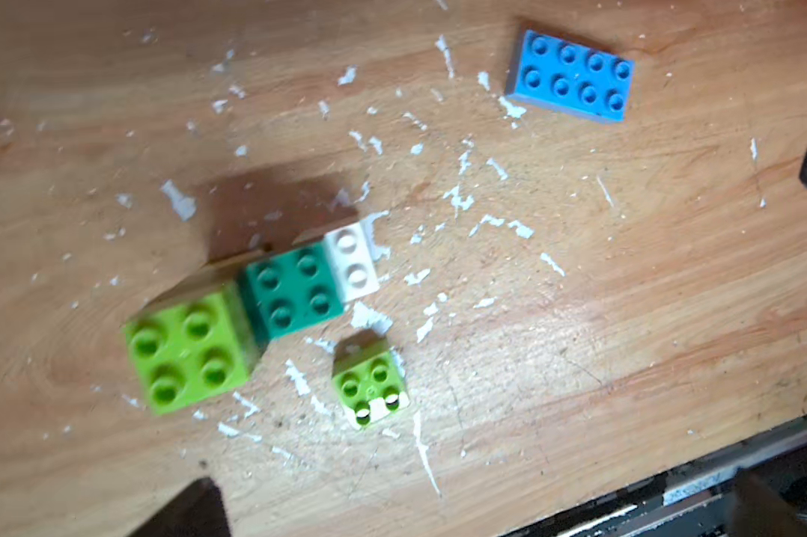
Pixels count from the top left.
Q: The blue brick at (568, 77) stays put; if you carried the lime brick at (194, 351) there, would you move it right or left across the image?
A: right
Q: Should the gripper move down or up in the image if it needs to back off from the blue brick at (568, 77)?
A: down
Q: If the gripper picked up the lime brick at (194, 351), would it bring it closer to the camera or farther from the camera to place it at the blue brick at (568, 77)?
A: farther
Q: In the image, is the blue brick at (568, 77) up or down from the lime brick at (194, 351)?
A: up
